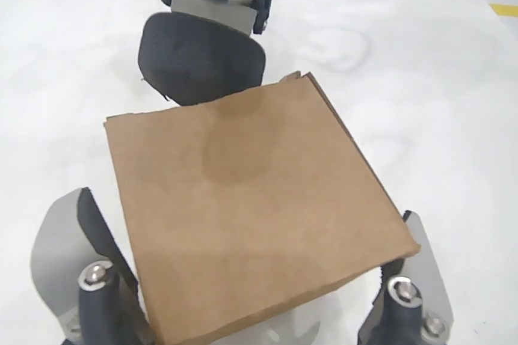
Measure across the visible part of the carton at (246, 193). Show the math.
Real size ≈ 7.6 cm
Opposite edges: (130, 242), (357, 147)
Size in pixels = sqrt((357 - 130)^2 + (242 - 147)^2) = 246 px
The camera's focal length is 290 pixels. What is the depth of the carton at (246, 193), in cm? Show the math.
Distance = focal length * real size / size in pixels = 290 * 7.6 / 246 = 9.0 cm
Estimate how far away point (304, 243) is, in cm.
7.8
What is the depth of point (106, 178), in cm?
18.1
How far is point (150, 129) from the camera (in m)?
0.098
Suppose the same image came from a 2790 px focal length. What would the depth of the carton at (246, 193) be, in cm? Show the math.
Distance = focal length * real size / size in pixels = 2790 * 7.6 / 246 = 86.2 cm
